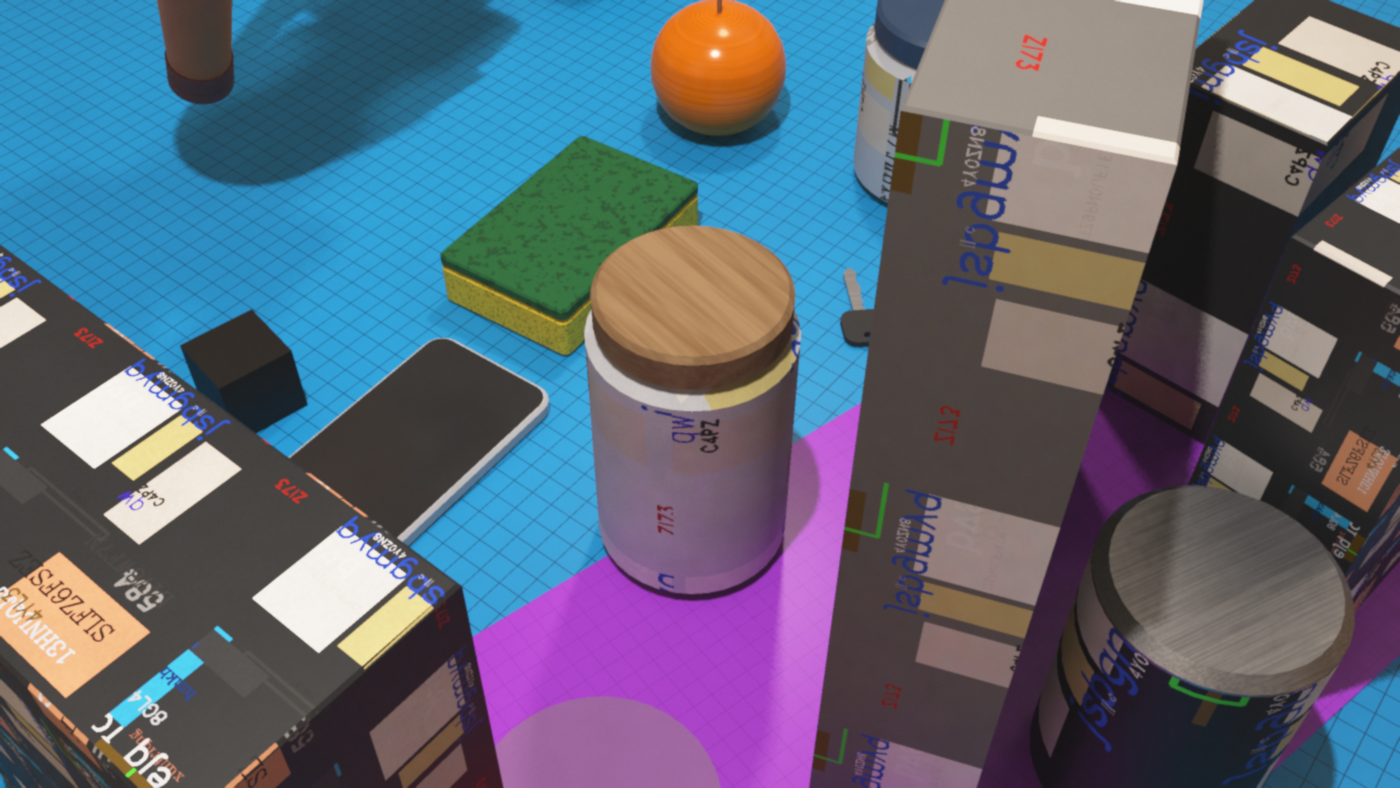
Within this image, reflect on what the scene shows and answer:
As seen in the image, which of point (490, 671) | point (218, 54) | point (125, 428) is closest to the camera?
point (125, 428)

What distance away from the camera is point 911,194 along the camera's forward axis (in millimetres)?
277

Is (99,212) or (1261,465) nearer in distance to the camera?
(1261,465)

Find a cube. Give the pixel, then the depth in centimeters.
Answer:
(246, 371), 55.9 centimeters

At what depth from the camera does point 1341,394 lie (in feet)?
1.285

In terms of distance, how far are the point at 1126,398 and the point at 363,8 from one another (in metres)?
0.496

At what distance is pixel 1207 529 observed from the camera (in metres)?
0.408

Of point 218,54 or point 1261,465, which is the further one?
point 218,54

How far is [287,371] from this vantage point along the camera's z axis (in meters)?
0.572

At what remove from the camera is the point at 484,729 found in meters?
0.284

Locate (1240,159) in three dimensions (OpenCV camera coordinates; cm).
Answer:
(19.3, -8.4, 49.0)

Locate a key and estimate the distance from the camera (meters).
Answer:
[857, 316], 0.626 meters

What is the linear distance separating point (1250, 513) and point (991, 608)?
10.3 centimetres

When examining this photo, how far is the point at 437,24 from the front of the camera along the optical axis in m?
0.798

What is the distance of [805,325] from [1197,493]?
0.242 m

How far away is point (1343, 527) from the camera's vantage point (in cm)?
41.6

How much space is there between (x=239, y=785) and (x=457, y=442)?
1.139 ft

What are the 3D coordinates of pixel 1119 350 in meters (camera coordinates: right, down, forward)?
(0.177, -0.018, 0.580)

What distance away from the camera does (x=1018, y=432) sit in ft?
1.031
